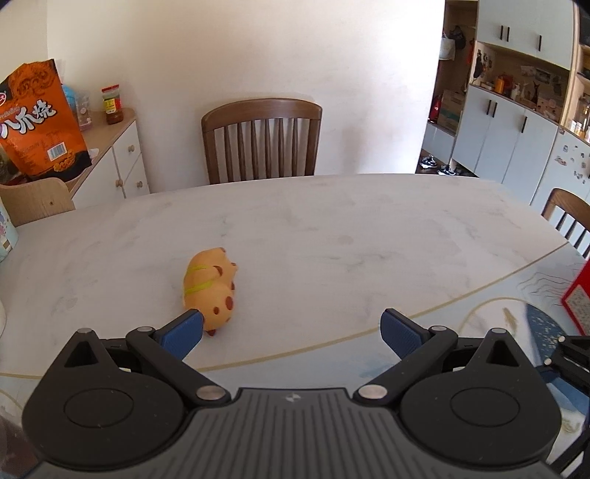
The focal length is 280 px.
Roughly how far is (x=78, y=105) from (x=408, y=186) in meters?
1.067

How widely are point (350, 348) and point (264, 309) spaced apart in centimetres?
9.0

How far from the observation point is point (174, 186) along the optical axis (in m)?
1.039

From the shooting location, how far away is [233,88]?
0.869 metres

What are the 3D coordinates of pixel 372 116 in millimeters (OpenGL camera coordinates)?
(351, 568, -1085)

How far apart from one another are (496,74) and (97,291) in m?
3.110

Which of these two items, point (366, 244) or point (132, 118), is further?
point (132, 118)

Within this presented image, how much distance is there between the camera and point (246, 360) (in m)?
0.219

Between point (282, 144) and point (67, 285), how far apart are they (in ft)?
3.004

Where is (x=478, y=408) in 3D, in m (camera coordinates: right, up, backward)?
(0.043, -0.038, -0.044)

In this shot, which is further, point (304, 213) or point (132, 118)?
point (132, 118)

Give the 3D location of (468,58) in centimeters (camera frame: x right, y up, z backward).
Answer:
(166.0, 176.8, -174.5)

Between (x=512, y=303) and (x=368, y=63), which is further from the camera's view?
(x=368, y=63)

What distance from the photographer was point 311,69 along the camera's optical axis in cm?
89.2

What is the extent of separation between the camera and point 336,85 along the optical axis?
3.147ft

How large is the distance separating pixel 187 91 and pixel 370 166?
0.875m

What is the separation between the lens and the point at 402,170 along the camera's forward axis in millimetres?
1311

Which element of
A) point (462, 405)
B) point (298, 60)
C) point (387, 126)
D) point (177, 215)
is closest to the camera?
point (462, 405)

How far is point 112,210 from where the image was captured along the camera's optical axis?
0.375 meters

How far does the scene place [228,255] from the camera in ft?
1.033

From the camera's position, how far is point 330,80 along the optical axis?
939mm

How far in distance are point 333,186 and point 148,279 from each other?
31.8 cm

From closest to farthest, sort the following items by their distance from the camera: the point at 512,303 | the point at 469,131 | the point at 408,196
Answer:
the point at 512,303, the point at 408,196, the point at 469,131
